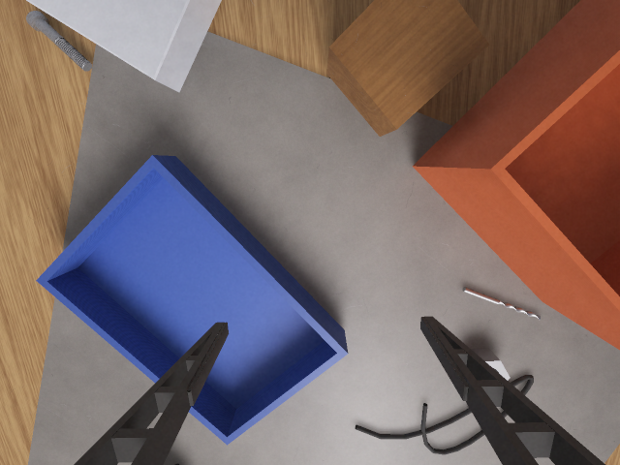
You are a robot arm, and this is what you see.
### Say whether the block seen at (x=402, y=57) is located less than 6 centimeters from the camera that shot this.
no

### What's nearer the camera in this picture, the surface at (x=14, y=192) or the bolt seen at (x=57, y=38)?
the bolt seen at (x=57, y=38)

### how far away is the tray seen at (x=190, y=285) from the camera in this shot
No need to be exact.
~20 centimeters

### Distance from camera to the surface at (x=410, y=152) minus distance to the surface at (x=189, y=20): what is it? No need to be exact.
~3 centimeters

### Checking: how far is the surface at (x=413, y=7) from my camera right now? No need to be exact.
~12 centimeters

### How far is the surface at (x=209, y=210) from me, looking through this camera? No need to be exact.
~16 centimeters

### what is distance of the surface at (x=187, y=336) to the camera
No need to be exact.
~21 centimeters

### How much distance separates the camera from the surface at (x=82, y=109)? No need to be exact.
~18 centimeters

